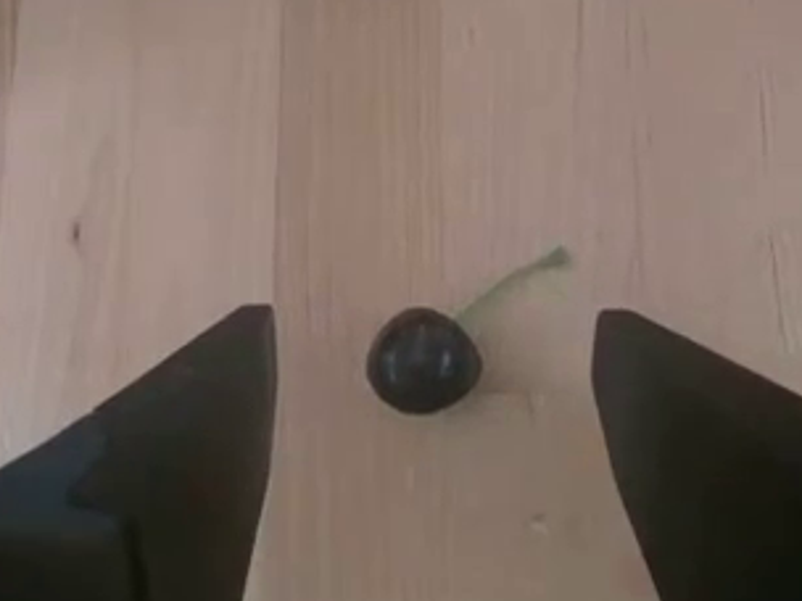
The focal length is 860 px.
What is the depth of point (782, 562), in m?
0.069
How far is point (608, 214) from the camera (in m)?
0.205
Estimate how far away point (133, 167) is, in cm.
25.2
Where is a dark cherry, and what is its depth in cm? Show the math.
Location: (423, 357)
Opposite edges: (385, 326), (457, 399)
Apparent span = sqrt((457 - 385)**2 + (399 - 326)**2) = 103 px
Physical span ~ 2.3 cm
Depth = focal length * physical span / apparent span = 860 * 2.3 / 103 = 19.2 cm
